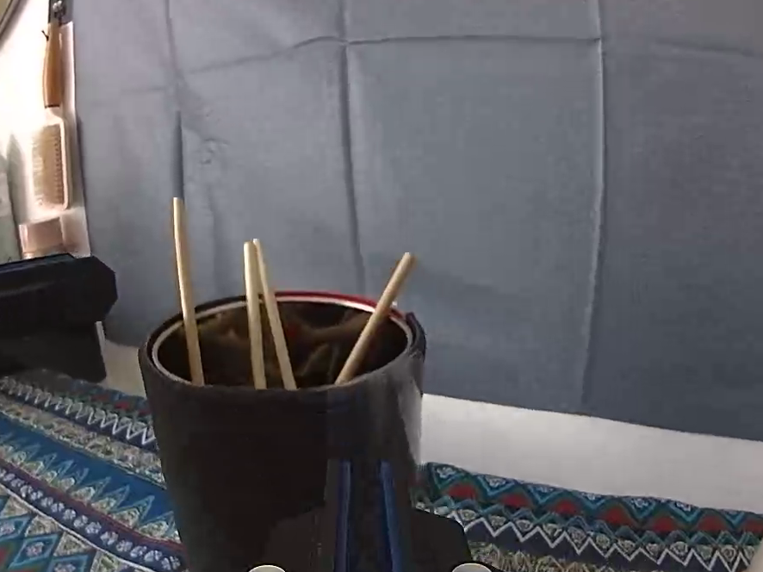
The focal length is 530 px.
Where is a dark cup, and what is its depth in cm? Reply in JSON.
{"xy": [246, 456], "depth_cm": 15.7}
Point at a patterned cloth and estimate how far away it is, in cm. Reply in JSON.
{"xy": [16, 510], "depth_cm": 32.3}
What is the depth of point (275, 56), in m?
0.42
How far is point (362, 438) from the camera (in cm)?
16.4
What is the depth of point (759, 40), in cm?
25.3
